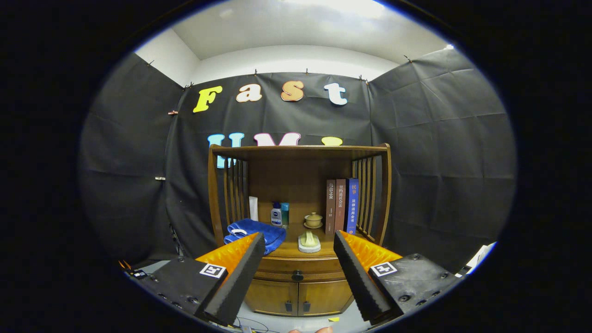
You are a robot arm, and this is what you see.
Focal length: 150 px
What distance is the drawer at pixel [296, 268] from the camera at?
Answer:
391 mm from the camera.
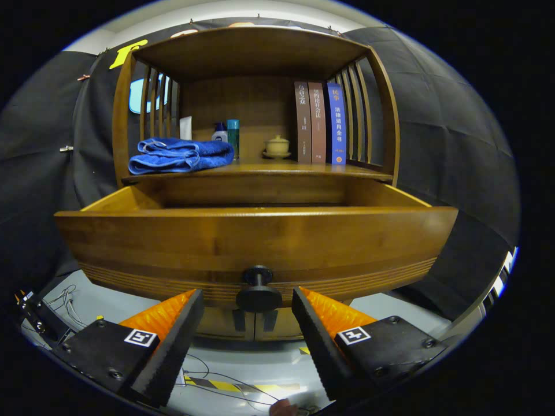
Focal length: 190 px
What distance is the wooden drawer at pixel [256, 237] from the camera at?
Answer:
157 mm from the camera.
